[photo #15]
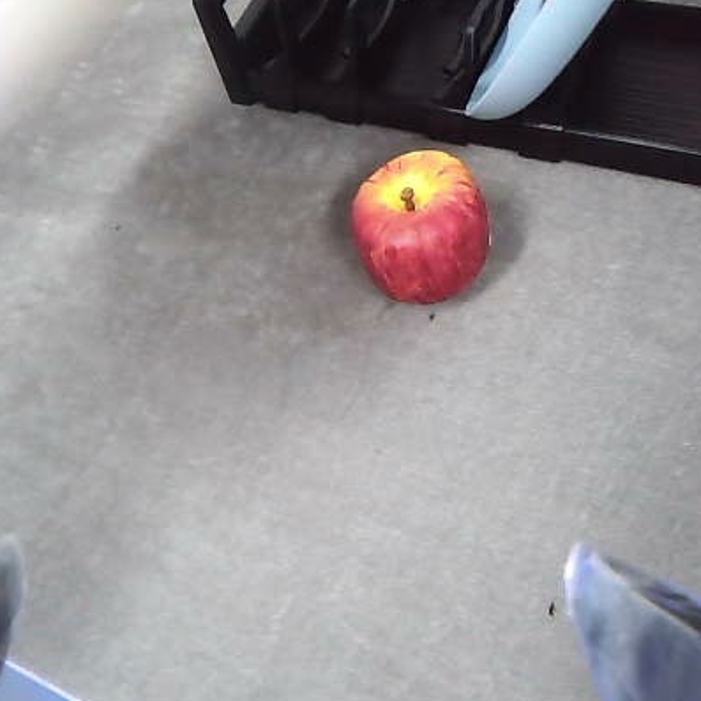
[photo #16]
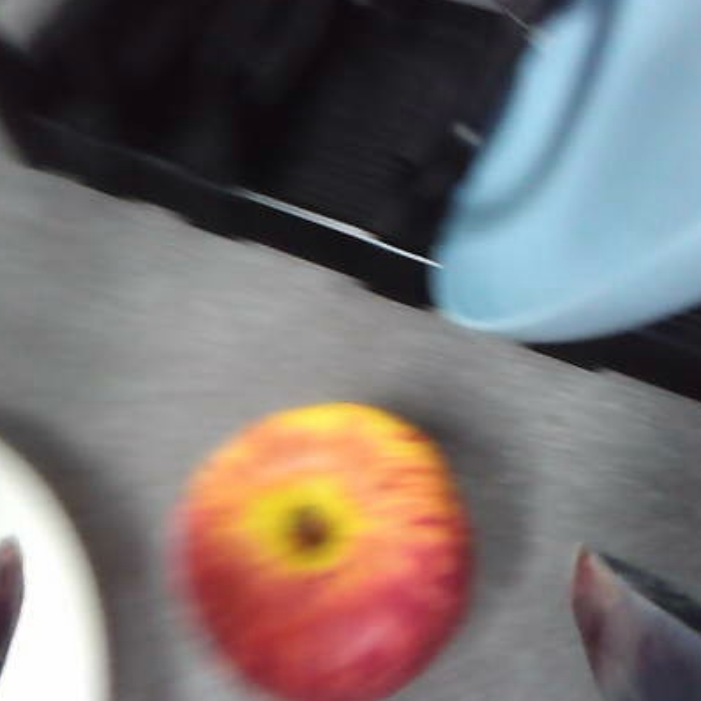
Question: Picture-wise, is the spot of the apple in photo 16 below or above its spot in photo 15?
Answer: Below.

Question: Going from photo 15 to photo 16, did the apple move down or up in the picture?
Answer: Down.

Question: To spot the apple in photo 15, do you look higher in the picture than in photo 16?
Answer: Yes.

